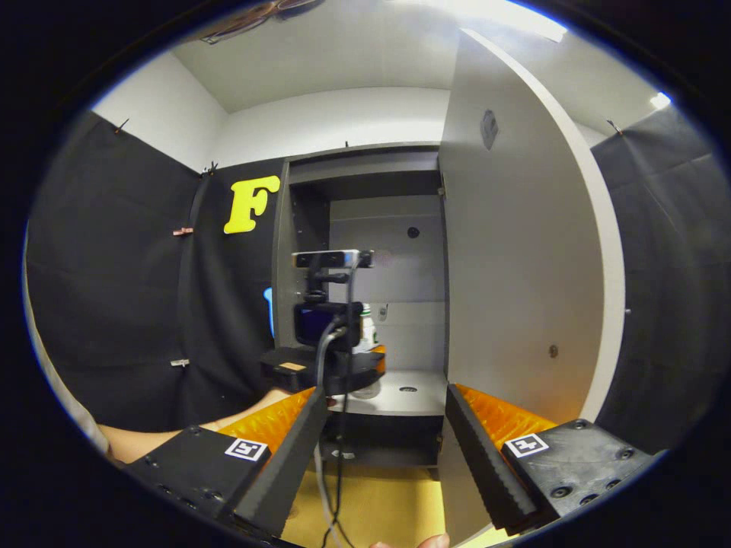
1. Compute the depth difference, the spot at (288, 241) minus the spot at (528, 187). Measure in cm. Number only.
39.0
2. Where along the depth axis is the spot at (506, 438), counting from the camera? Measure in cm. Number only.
6.6
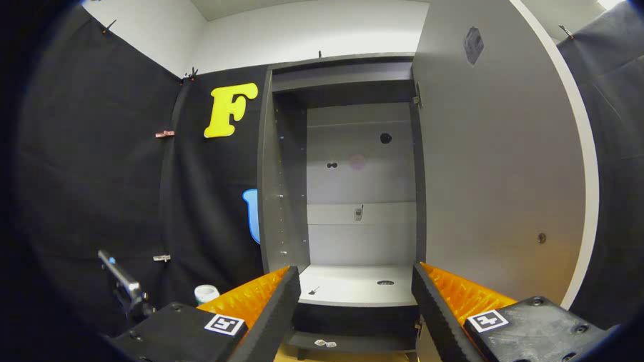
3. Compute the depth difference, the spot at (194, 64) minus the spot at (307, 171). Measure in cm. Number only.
27.5
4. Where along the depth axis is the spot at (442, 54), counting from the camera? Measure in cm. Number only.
22.5
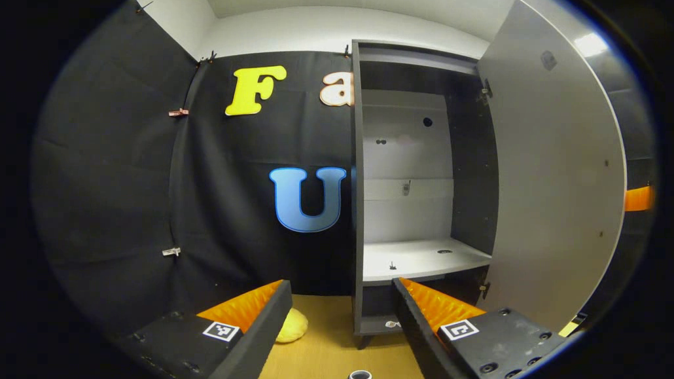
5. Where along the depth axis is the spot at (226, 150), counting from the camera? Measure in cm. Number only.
80.1
